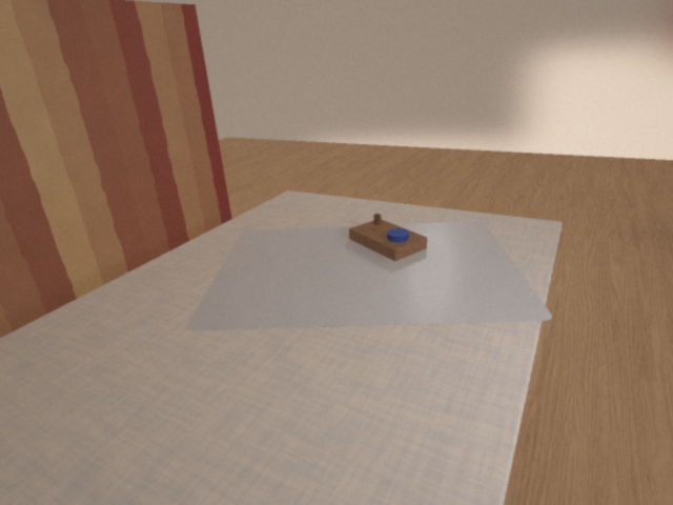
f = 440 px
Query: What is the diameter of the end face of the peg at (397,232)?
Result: 1.3 inches.
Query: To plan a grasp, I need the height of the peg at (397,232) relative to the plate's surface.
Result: 0.4 inches.
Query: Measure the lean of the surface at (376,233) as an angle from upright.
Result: 90 deg.
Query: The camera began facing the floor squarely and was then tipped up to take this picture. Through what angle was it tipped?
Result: 65 deg.
